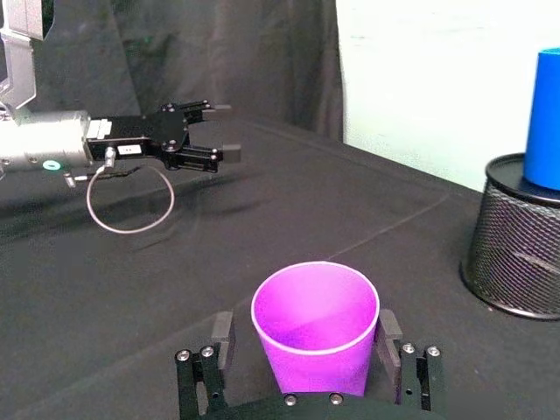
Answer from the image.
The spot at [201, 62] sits 78.0 centimeters from the camera.
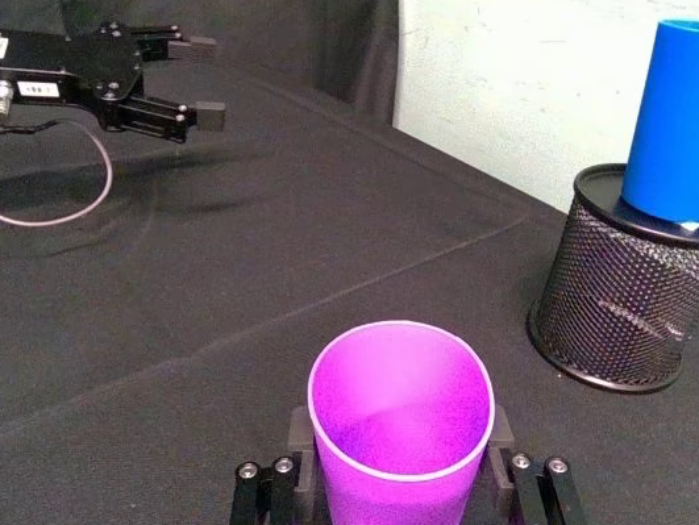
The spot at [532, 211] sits 44.9 centimeters from the camera.
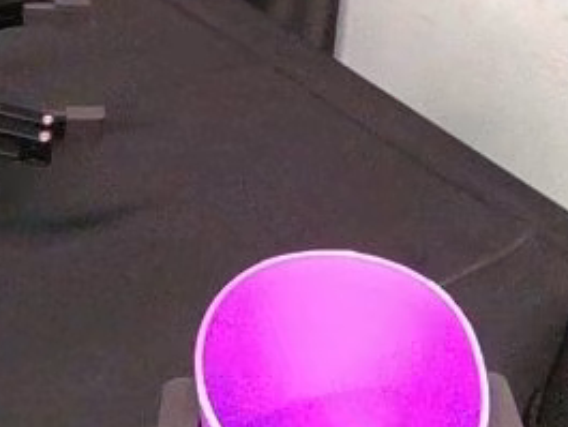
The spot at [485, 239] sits 49.5 centimeters from the camera.
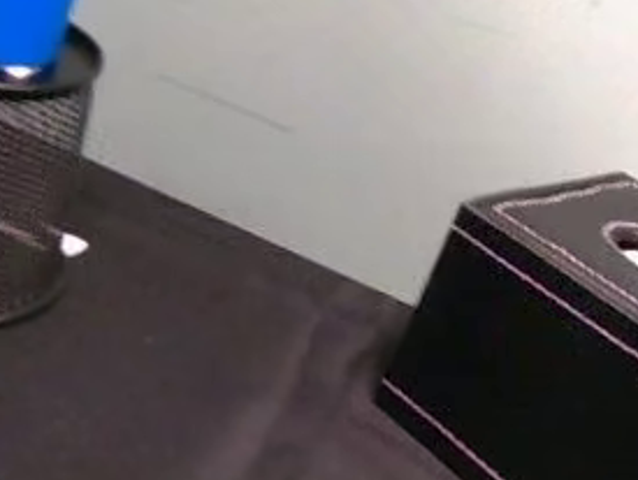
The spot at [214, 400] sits 33.8 centimeters from the camera.
